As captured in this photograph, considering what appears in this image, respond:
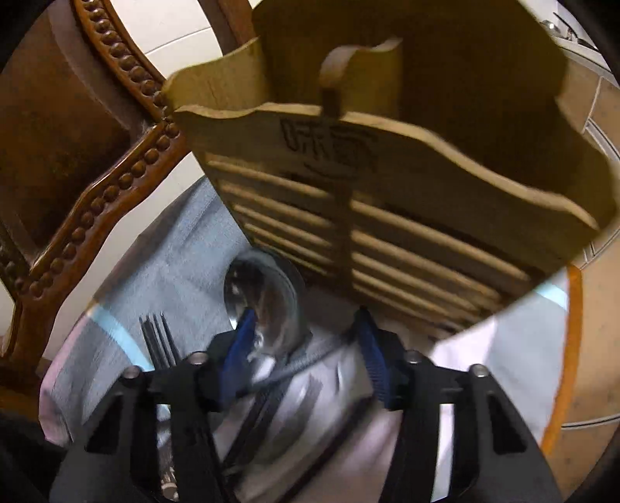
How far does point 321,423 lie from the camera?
0.116 metres

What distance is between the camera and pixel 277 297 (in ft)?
0.405

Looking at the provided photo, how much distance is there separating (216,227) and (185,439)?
181 millimetres

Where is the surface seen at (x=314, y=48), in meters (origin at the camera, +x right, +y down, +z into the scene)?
(0.003, -0.088, 0.074)

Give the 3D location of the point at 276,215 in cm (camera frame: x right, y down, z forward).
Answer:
(-1.2, -1.5, 9.5)

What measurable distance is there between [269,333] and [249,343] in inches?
0.71

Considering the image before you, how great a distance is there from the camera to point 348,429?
0.111 metres

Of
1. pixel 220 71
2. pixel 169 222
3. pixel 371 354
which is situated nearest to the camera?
pixel 220 71

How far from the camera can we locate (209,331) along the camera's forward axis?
0.520 feet

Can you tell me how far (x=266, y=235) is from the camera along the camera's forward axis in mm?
120

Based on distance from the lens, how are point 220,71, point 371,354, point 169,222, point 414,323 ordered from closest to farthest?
1. point 220,71
2. point 371,354
3. point 414,323
4. point 169,222

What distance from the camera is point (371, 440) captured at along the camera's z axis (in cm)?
10.5

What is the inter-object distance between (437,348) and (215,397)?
0.132m

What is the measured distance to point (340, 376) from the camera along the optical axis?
13.2 centimetres

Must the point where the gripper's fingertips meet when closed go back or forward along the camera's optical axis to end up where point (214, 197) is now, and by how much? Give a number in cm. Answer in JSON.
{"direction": "forward", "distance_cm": 7.2}

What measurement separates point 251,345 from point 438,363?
0.115 meters

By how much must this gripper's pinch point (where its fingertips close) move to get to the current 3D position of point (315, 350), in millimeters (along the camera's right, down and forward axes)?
(4, 25, 11)

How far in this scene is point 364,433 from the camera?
108 mm

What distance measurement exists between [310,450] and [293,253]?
121 millimetres

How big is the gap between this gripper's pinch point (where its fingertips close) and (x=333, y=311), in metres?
0.029

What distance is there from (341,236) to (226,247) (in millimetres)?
136

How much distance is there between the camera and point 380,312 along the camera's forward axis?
0.139 m

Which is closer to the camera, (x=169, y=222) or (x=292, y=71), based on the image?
(x=292, y=71)

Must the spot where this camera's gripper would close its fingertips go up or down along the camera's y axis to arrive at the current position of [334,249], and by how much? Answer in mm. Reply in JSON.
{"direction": "up", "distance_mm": 38}

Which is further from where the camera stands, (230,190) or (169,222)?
(169,222)

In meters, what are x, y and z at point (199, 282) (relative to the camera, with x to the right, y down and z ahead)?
(-0.088, 0.025, 0.180)

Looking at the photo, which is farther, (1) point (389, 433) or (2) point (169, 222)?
(2) point (169, 222)
